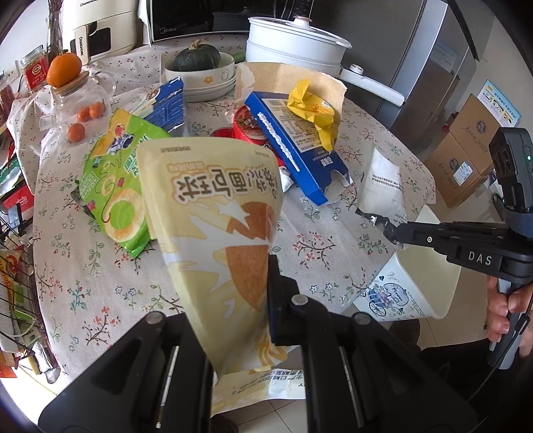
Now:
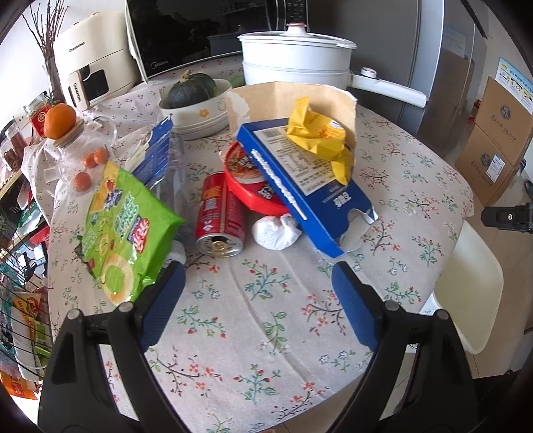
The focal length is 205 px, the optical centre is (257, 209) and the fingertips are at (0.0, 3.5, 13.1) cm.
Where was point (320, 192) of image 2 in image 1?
[311, 152]
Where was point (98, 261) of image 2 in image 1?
[100, 202]
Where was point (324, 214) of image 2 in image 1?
[313, 169]
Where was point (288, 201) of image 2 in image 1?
[286, 155]
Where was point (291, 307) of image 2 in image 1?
[284, 243]
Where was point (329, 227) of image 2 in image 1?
[317, 179]
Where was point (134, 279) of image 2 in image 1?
[145, 211]
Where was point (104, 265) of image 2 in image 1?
[109, 203]
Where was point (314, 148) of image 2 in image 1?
[311, 118]
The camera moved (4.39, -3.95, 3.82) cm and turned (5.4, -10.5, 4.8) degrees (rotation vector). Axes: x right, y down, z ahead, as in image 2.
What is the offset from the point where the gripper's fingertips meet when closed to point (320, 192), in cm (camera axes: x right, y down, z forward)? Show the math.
Match in image 1: (311, 152)
Lens distortion: too large to triangulate
Depth by eye: about 19.9 cm
Right of the camera: about 6.3 cm
Down from the camera: about -1.7 cm
Offset = (right, down, depth) - fingertips = (6.3, -1.7, 19.9) - (0.0, 3.5, 13.1) = (6.3, -5.2, 6.8) cm
Would closing now pinch that exact spot? no
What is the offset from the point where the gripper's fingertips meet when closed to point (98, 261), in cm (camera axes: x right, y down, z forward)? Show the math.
Match in image 1: (100, 202)
Lens distortion: too large to triangulate
Depth by eye: about 19.2 cm
Right of the camera: about -19.8 cm
Down from the camera: about 6.5 cm
Offset = (right, down, depth) - fingertips = (-19.8, 6.5, 19.2) - (0.0, 3.5, 13.1) = (-19.8, 3.0, 6.1) cm
Would closing now pinch that exact spot? no
